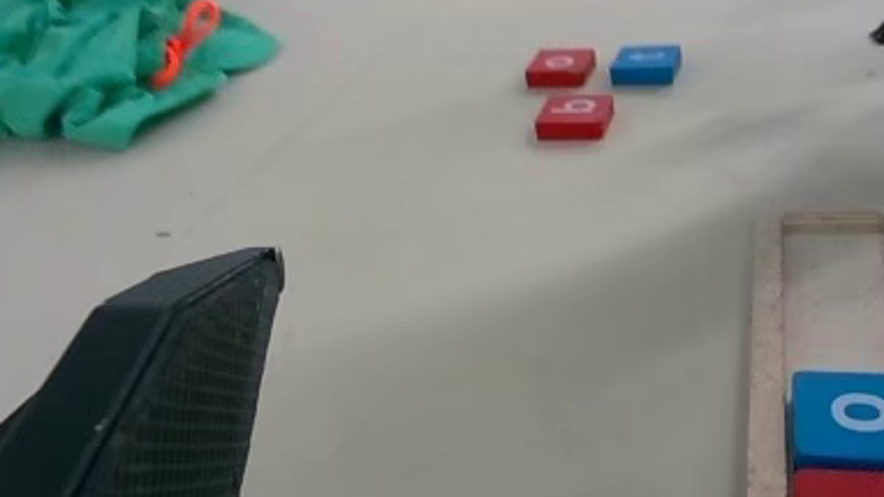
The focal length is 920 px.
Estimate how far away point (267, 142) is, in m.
0.42
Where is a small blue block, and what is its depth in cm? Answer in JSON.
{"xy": [642, 63], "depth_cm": 41.8}
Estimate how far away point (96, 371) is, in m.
0.07
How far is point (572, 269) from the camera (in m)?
0.30
